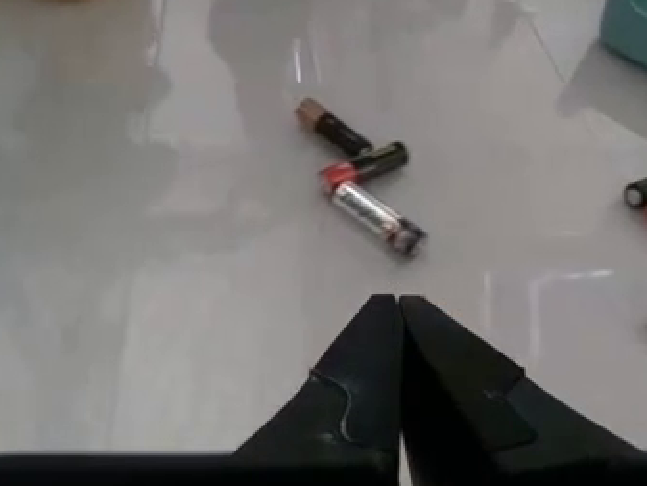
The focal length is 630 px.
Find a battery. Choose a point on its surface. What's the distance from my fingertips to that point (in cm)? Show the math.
Where the fingertips would meet: pixel (394, 323), depth ≈ 10.9 cm
Battery: pixel (402, 235), depth ≈ 29.0 cm
Forward = object depth - fingertip depth = 29.0 - 10.9 = 18.1 cm
Right of the fingertips ≈ 2.1 cm
Down from the fingertips ≈ -1.0 cm
Distance = √(forward² + right² + down²) = √(18.1² + 2.1² + (-1.0)²) = 18.2 cm
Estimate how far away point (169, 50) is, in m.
0.397
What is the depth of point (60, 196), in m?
0.307
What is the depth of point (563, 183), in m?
0.340
